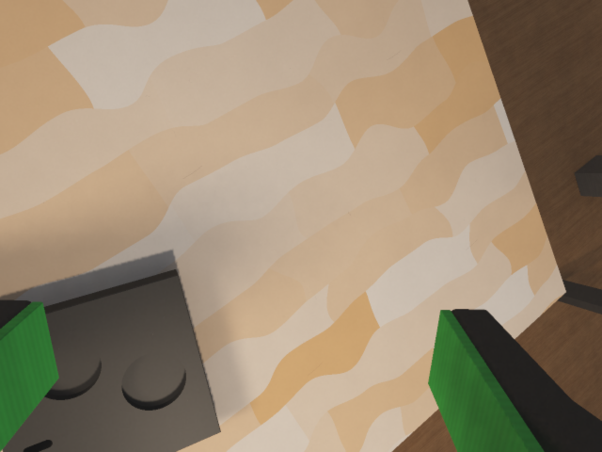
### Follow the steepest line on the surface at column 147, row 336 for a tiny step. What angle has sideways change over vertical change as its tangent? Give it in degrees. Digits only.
90

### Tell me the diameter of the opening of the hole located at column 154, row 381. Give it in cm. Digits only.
3.9

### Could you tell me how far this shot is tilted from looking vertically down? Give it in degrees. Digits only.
23

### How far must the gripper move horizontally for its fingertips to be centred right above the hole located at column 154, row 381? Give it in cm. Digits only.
9.7

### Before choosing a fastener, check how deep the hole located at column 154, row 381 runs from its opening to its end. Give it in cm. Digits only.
0.5

